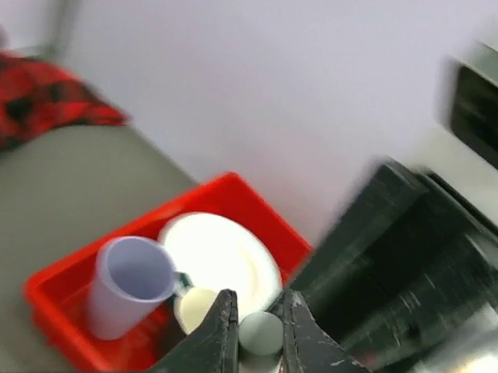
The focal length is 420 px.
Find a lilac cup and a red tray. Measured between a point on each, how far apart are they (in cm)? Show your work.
Lilac cup: at (135, 277), depth ≈ 52.1 cm
Red tray: at (57, 291), depth ≈ 49.5 cm
Difference across the image ≈ 8.8 cm
Depth difference = 52.1 - 49.5 = 2.6 cm
Straight-line distance = sqrt(difference across the image^2 + depth difference^2) = sqrt(8.8^2 + 2.6^2) = 9.2 cm
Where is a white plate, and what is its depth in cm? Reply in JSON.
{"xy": [211, 248], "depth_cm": 69.4}
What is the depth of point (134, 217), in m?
0.69
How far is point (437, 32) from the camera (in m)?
0.58
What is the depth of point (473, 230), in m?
0.16
